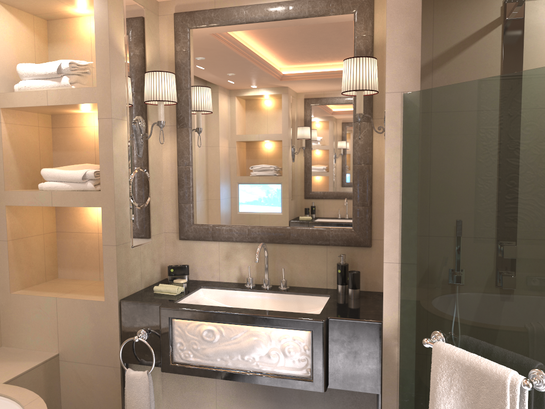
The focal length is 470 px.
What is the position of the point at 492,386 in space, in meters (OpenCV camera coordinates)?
(0.63, 0.52, 1.35)

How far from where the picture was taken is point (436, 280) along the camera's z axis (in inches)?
146

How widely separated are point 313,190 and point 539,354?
2.32m

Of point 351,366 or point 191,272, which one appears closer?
point 351,366

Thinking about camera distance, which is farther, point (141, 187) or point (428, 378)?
point (428, 378)

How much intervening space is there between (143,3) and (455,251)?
9.40 feet

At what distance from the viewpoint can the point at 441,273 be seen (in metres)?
3.73

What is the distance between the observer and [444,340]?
1.59 m

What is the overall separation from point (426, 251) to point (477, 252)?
399 millimetres

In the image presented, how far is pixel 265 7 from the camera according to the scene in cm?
255

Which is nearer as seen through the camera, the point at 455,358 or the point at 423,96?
the point at 455,358

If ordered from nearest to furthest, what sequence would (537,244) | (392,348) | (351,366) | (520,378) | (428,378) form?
(520,378)
(392,348)
(351,366)
(428,378)
(537,244)

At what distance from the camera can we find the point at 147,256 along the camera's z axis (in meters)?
2.69

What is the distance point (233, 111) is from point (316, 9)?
2.29ft

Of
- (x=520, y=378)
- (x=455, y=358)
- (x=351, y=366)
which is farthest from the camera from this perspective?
(x=351, y=366)

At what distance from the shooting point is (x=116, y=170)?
7.83ft

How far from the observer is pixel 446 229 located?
3.83 m

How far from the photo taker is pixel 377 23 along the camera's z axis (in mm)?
2436

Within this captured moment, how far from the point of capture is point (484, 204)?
3.86 meters

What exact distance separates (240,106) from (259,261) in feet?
2.92

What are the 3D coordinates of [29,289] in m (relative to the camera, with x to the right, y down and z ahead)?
(-1.39, 0.48, 2.69)

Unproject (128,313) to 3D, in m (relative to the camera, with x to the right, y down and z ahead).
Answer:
(-0.74, 0.56, 2.41)

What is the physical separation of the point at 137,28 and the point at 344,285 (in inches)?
69.5
